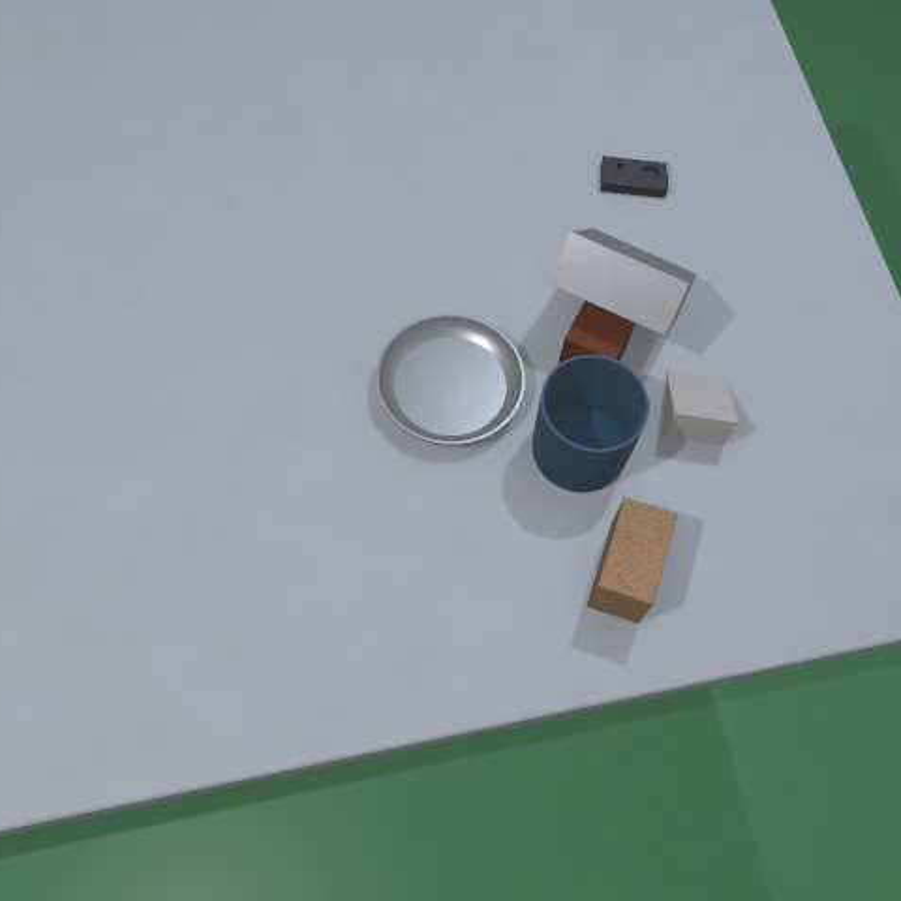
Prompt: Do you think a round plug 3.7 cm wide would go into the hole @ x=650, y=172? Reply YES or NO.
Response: NO

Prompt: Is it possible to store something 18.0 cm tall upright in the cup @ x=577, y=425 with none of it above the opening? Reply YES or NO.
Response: NO

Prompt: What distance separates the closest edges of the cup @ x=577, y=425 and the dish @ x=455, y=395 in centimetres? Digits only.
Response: 1.9

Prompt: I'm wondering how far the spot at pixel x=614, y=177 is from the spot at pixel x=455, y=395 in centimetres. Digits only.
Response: 29.4

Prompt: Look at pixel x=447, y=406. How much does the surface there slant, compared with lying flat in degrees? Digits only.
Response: 0

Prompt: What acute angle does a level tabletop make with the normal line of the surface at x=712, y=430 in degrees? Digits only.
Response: 0

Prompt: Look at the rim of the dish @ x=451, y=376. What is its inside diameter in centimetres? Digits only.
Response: 12.5

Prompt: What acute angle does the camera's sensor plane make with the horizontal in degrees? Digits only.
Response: 25

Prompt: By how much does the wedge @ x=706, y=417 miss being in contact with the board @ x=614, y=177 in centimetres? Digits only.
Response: 20.2

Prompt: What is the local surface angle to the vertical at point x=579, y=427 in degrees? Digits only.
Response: 90

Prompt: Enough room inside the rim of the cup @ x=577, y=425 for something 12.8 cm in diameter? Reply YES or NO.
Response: NO

